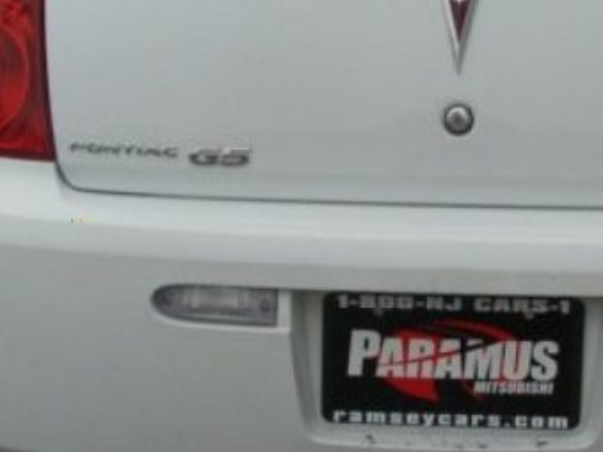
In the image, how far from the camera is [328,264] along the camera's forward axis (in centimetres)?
214

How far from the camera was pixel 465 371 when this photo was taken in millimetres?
2209

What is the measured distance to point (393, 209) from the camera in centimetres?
220

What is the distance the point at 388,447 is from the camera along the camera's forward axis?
87.7 inches

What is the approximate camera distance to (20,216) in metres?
2.27

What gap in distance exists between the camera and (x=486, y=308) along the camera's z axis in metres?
2.17

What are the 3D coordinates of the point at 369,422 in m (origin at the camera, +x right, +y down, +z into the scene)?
(0.11, 0.31, 2.24)

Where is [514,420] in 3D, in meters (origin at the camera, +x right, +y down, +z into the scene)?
(0.33, 0.30, 2.22)

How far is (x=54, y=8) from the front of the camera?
2299mm

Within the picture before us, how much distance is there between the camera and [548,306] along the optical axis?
7.07 ft

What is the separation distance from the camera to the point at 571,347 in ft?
7.12

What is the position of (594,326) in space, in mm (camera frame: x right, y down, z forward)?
(447, 154, 2148)
